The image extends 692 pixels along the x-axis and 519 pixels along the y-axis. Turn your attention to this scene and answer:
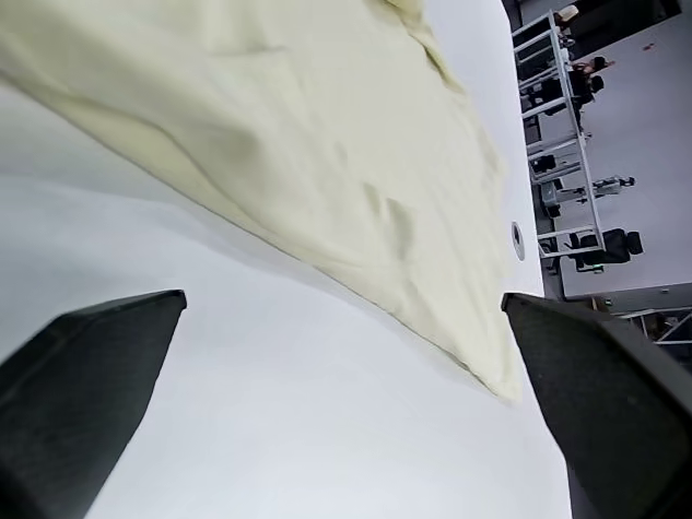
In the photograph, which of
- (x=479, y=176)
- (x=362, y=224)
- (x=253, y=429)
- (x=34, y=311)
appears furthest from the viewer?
(x=479, y=176)

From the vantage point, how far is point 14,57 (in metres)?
0.096

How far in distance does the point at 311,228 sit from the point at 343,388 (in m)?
0.084

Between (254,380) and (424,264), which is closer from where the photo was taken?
(254,380)

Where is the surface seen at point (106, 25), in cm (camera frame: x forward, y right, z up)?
(11.2, -7.8, 7.6)

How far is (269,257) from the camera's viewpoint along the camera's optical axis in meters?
0.153

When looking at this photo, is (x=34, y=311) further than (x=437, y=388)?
No

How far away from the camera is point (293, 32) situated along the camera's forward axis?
190mm

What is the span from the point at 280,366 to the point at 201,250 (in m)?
0.059

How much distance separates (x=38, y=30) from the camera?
99 millimetres

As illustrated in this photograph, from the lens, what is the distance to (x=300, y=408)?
0.145 meters

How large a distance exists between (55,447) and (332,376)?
0.123 m

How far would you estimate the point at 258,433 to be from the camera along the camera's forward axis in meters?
0.128

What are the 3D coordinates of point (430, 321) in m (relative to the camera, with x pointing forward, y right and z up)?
(0.239, 0.061, -0.046)

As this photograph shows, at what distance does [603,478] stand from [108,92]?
0.167m

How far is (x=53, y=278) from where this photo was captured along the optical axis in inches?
3.71

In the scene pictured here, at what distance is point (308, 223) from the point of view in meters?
0.167

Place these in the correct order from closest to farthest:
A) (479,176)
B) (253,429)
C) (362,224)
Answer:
(253,429) < (362,224) < (479,176)

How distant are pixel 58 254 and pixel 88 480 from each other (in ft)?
0.218

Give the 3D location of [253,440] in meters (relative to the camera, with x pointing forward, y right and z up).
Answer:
(0.126, -0.036, -0.071)

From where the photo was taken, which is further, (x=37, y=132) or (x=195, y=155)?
(x=195, y=155)

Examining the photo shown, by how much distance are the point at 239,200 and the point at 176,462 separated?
100mm

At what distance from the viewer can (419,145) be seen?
28.9cm
